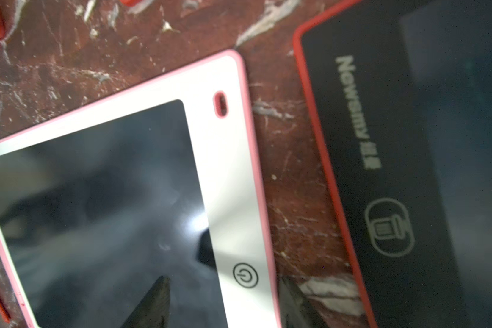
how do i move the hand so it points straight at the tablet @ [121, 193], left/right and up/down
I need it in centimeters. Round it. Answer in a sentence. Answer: Along its own axes, the gripper should go toward the tablet @ [121, 193] by 6 centimeters to the left and 2 centimeters up.
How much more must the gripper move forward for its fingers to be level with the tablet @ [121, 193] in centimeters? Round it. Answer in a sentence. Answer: The approach depth from the fingertips to the tablet @ [121, 193] is about 4 centimeters.
